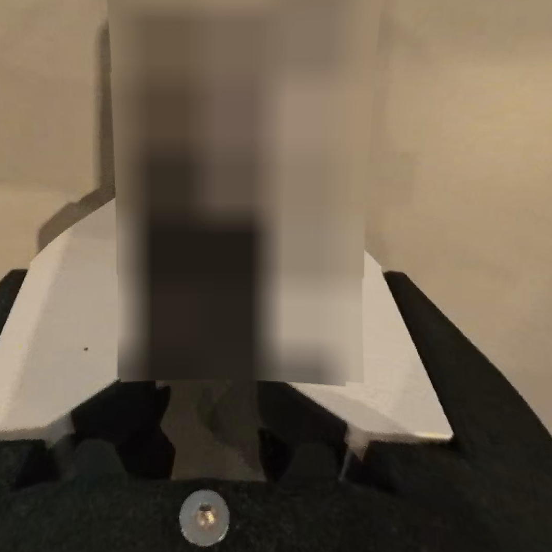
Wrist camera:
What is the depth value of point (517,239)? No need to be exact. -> roughly 6 inches
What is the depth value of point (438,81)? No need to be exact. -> roughly 6 inches
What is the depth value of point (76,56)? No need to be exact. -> roughly 5 inches
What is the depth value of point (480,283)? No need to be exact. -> roughly 6 inches
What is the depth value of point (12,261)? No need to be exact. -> roughly 5 inches
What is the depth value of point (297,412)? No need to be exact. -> roughly 3 inches
